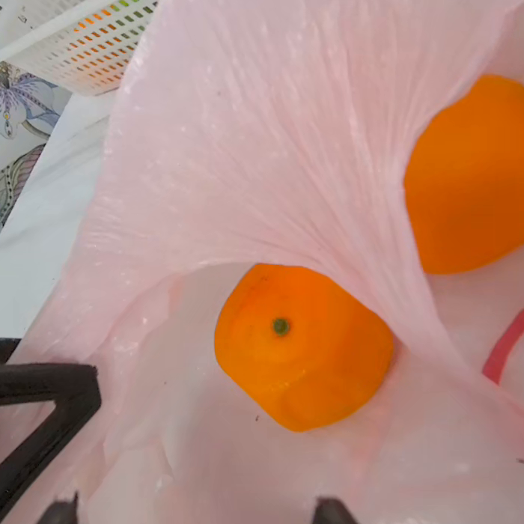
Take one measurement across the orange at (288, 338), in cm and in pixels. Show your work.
Actual size ≈ 7.3 cm
Opposite edges: (231, 294), (368, 400)
Size in pixels = √((368 − 231)² + (400 − 294)²) = 173 px
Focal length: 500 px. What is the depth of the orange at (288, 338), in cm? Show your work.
Depth = focal length × actual size ÷ size in pixels = 500 × 7.3 ÷ 173 = 21.1 cm
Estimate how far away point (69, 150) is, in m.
0.520
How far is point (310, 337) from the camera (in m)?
0.206
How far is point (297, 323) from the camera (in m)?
0.210
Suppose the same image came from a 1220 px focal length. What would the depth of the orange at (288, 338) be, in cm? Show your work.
Depth = focal length × actual size ÷ size in pixels = 1220 × 7.3 ÷ 173 = 51.5 cm
